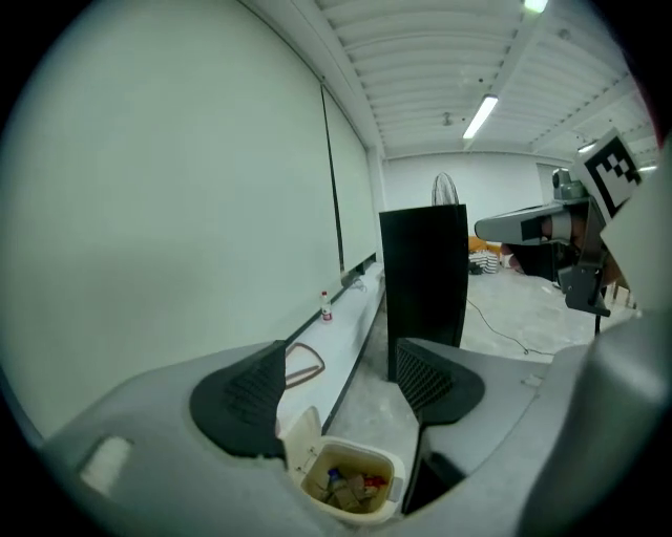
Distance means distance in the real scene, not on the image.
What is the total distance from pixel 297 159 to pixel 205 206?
0.623 m

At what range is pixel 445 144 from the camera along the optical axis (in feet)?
8.506

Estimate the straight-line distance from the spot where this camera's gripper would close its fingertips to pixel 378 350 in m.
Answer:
1.332

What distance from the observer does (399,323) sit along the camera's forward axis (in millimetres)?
787

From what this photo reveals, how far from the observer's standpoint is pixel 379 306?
6.266ft

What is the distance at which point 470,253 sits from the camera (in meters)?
2.741

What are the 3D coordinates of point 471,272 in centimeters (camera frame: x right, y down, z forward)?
(266.1, 13.2, 259.0)

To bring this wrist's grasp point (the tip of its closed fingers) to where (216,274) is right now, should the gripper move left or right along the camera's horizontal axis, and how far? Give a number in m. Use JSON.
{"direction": "left", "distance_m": 0.388}

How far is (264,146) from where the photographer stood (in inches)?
22.65

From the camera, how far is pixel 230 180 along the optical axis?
45.5cm

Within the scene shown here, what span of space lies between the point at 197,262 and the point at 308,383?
1.983 ft

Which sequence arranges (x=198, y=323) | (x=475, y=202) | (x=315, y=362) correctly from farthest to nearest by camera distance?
(x=475, y=202) → (x=315, y=362) → (x=198, y=323)

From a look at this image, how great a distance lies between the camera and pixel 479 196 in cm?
263.6

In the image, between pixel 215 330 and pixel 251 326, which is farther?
pixel 251 326

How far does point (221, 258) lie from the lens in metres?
0.442

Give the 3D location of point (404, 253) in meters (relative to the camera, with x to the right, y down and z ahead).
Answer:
(0.314, -0.058, 0.709)

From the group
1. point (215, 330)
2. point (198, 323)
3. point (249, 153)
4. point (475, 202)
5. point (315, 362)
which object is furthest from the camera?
point (475, 202)

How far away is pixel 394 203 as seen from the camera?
341.3 centimetres

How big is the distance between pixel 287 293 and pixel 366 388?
80.9 centimetres

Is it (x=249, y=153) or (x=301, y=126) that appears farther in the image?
(x=301, y=126)

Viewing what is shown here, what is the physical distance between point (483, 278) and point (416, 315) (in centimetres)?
273.6

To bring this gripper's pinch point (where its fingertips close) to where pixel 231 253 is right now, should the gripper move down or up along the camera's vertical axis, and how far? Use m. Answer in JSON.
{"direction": "up", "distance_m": 0.095}

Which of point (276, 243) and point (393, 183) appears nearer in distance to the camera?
point (276, 243)

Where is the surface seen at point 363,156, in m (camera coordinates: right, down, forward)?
(0.444, -1.870, 2.381)

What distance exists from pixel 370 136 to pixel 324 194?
208.7cm

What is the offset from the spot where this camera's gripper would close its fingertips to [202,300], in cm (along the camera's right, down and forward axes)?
(-40.7, 5.0, 26.6)

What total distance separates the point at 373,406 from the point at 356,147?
2.878 meters
